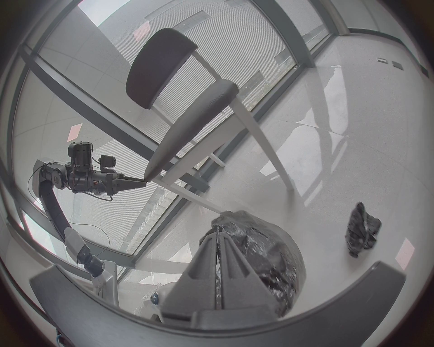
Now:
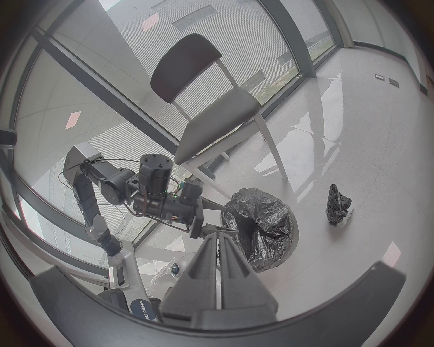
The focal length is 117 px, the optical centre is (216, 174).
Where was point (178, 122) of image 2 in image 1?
[164, 129]
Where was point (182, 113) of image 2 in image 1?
[164, 119]
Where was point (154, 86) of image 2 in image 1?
[129, 91]
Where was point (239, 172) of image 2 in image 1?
[235, 180]
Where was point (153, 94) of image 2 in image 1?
[134, 101]
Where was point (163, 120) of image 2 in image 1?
[147, 128]
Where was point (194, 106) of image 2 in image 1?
[178, 110]
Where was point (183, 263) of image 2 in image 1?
[164, 293]
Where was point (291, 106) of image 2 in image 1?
[291, 99]
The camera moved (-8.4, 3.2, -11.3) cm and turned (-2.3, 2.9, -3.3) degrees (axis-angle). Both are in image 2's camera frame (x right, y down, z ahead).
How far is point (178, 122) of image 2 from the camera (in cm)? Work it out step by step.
Match in image 1: (164, 129)
Lens distortion: too large to triangulate
Depth by eye: about 77.5 cm
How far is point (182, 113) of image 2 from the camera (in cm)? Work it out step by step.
Match in image 1: (164, 119)
Lens distortion: too large to triangulate
Depth by eye: about 62.7 cm
